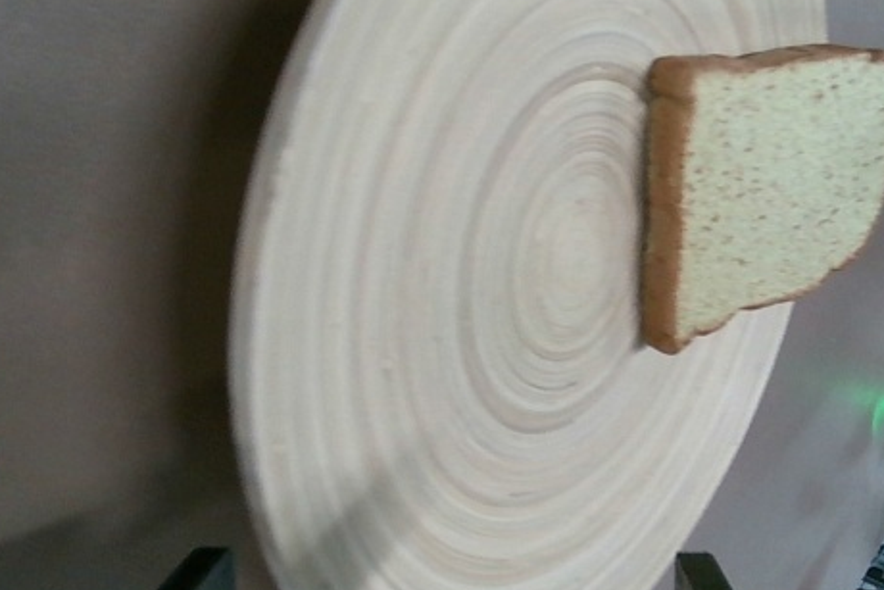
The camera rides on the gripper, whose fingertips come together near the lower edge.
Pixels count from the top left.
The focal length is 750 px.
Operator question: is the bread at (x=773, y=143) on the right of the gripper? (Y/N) Y.
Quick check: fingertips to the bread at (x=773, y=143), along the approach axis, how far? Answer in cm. Close to 13.9 cm.
